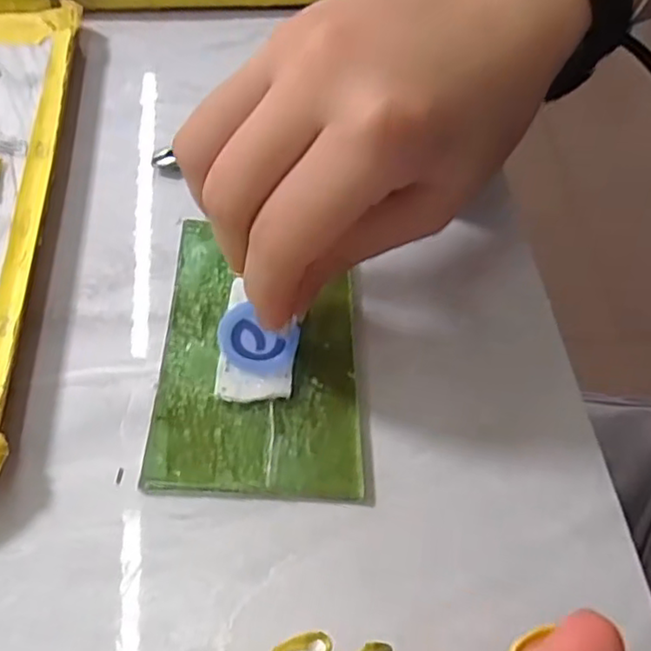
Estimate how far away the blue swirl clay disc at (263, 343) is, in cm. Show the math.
Edges: (219, 324), (295, 358)
Real span ≈ 2.8 cm
Apparent span = √((295 - 219)² + (358 - 324)²) = 83 px
Focal length ≈ 650 px
Distance = focal length × real span / apparent span = 650 × 2.8 / 83 = 21.9 cm
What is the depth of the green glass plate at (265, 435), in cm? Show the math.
Edges: (207, 222), (207, 495)
Real span ≈ 9.4 cm
Apparent span = 495 - 222 = 273 px
Distance = focal length × real span / apparent span = 650 × 9.4 / 273 = 22.4 cm
